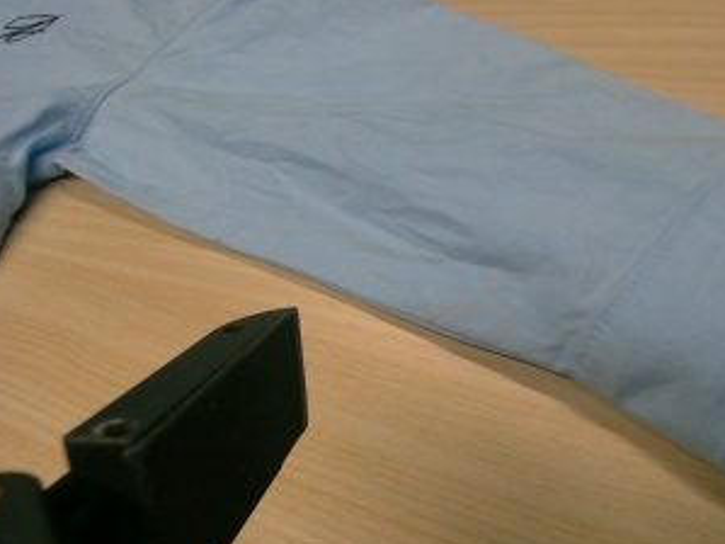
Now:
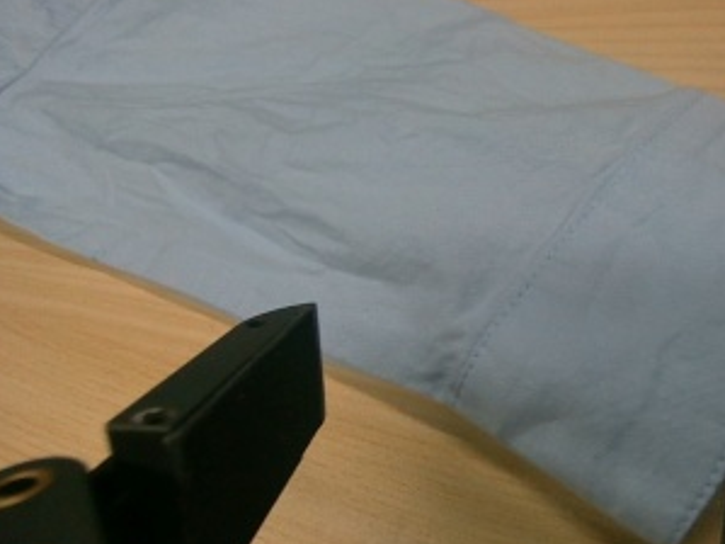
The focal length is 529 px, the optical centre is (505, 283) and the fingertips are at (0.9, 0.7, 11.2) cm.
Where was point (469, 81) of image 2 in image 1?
[567, 112]
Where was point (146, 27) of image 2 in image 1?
[250, 45]
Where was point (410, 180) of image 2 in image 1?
[528, 189]
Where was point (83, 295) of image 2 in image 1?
[206, 272]
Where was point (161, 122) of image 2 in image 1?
[279, 127]
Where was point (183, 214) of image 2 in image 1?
[301, 208]
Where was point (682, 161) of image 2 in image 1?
out of view
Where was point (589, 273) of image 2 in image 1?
[693, 269]
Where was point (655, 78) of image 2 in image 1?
[724, 123]
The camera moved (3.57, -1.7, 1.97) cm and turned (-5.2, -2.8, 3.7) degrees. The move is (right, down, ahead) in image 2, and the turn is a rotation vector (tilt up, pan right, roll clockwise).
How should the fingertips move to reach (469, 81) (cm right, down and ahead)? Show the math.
Match in image 1: (567, 112)
Lens distortion: small
Without the rotation = (567, 112) rotated by (5.2, 2.8, -3.7) degrees = (583, 51)
Disparity in x = 583 - 469 = 114 px
Pixels from centre = 583 - 505 = 78 px
Depth = (focal length · move right - pixels from centre · move ahead) / disparity = (529 · 3.57 - 78 · 1.97) / 114 = (1888.53 - 153.66) / 114 = 1734.87 / 114 = 15.2 cm
Right of the camera = (x - centre x) · depth / focal length = (469 - 505) · 15.2 / 529 = -1.0 cm
Down from the camera = (y - centre y) · depth / focal length = (81 - 283) · 15.2 / 529 = -5.8 cm
Offset = (right, down, depth) - fingertips = (-1.0, -5.8, 15.2) - (0.9, 0.7, 11.2) = (-1.9, -6.5, 4.0) cm
Between the fingers? no
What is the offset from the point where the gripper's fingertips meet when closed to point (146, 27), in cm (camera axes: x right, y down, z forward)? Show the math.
Match in image 1: (250, 45)
Lens distortion: small
Without the rotation = (250, 45) rotated by (5.2, 2.8, -3.7) degrees = (254, 8)
Disparity in x = 254 - 146 = 108 px
Pixels from centre = 254 - 505 = -251 px
Depth = (focal length · move right - pixels from centre · move ahead) / disparity = (529 · 3.57 - (-251) · 1.97) / 108 = (1888.53 - (-494.47)) / 108 = 2383 / 108 = 22.1 cm
Right of the camera ≈ -15.2 cm
Down from the camera ≈ -10.8 cm
Offset = (right, down, depth) - fingertips = (-15.2, -10.8, 22.1) - (0.9, 0.7, 11.2) = (-16.1, -11.5, 10.9) cm
Between the fingers? no
